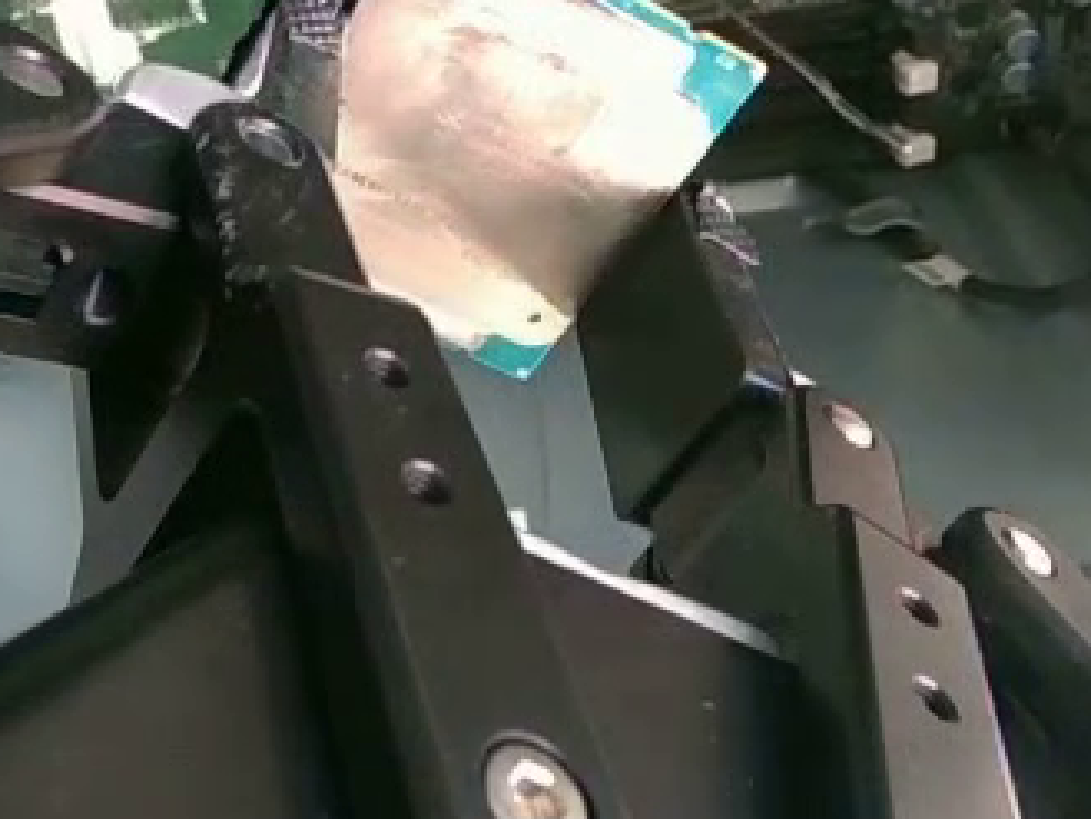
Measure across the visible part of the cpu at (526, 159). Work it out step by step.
True size ≈ 3.7 cm
Edge pixels: (340, 58), (637, 220)
Apparent size = √((637 - 340)² + (220 - 58)²) = 338 px
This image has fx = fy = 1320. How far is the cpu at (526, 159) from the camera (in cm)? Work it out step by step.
Depth = focal length · true size / apparent size = 1320 · 3.7 / 338 = 14.4 cm
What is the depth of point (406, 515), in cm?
7.5
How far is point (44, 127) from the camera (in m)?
0.099
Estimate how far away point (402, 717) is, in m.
0.064
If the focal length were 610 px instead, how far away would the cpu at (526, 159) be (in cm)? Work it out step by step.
Depth = focal length · true size / apparent size = 610 · 3.7 / 338 = 6.7 cm
